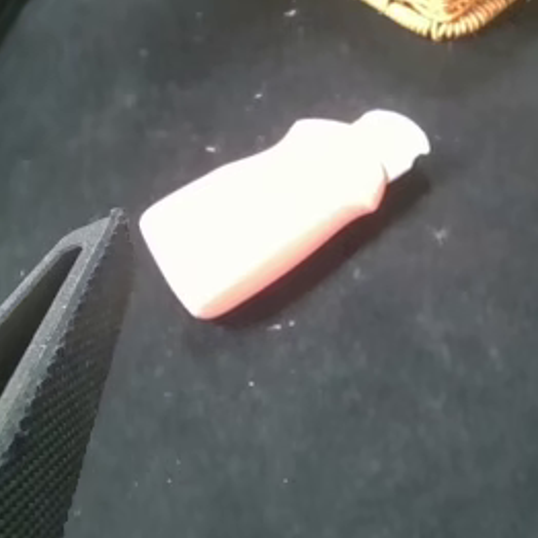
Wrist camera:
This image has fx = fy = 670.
* **the pink bottle longest dimension:** 4.6 in.
* **object width the pink bottle:** 1.8 in.
